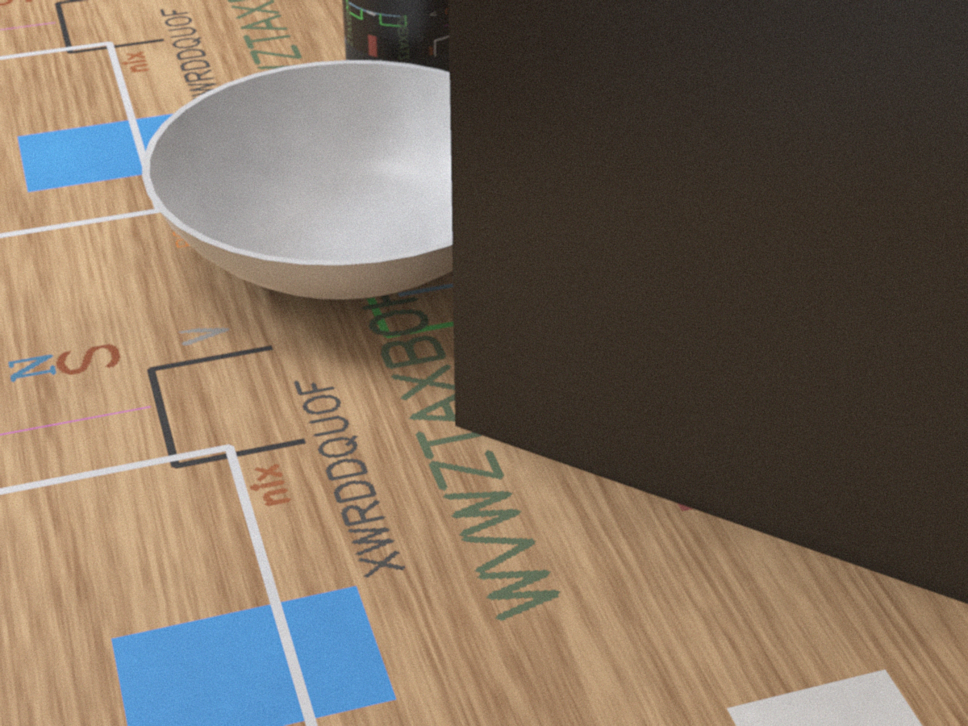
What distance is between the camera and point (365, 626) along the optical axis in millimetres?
570

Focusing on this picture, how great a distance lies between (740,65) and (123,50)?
1.556ft

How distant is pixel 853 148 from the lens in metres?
0.505

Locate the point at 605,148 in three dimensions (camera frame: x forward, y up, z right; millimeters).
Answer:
(549, 68, 38)

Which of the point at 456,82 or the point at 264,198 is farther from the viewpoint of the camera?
the point at 264,198

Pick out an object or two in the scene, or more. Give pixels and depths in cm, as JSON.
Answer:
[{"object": "bowl", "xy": [314, 177], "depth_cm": 78.3}]

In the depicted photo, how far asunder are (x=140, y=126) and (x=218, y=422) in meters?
0.235

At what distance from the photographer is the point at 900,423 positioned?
1.807ft

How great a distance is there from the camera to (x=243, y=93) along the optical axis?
776 millimetres

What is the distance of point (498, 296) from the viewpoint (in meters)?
0.606

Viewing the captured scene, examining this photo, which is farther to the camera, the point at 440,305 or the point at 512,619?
the point at 440,305

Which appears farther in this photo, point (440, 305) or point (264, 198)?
point (264, 198)

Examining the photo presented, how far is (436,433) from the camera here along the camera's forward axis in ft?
2.130

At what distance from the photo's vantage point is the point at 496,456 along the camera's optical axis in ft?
2.096

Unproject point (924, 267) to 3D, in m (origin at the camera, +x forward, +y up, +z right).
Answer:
(0.516, 0.028, 0.131)

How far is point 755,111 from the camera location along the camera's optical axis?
515 mm

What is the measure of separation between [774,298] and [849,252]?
0.107 ft

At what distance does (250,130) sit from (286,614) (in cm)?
28.0
